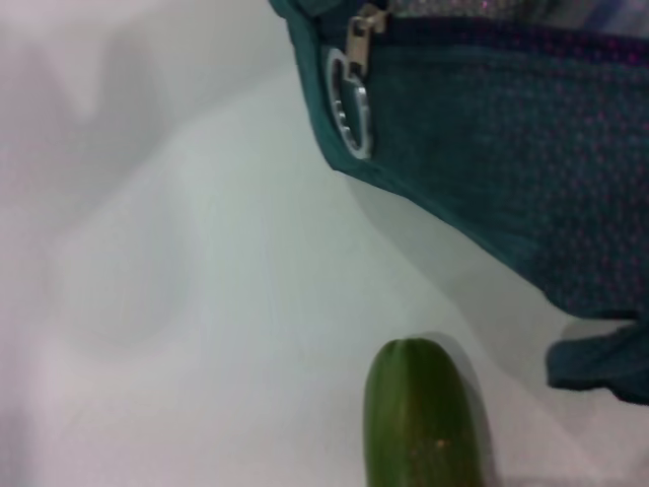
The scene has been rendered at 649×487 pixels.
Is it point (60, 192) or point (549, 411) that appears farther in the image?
point (60, 192)

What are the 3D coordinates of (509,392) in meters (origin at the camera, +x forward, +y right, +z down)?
(0.260, 0.075, 0.061)

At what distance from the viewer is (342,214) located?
0.942 feet

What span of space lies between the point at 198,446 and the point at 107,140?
160mm

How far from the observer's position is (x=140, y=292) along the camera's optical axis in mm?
301

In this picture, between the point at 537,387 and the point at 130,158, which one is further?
the point at 130,158

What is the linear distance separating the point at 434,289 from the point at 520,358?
1.81 inches

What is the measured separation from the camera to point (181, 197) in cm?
30.6

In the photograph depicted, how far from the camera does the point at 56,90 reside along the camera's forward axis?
33.0 centimetres

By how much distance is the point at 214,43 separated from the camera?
1.043ft

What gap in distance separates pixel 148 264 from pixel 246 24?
0.431 ft

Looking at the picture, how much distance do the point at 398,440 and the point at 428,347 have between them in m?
0.038

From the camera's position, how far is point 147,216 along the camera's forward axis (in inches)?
12.11

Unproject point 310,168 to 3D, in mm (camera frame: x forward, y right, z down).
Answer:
(294, -10, -37)

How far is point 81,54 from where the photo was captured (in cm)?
33.0

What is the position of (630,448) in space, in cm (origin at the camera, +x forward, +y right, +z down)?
(24.8, 11.9, 8.1)

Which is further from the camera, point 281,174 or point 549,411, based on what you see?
point 281,174

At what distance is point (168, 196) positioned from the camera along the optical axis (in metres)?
0.307

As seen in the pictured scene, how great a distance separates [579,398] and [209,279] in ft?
0.563

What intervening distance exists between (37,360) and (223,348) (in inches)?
3.79

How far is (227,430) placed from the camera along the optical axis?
11.00 inches
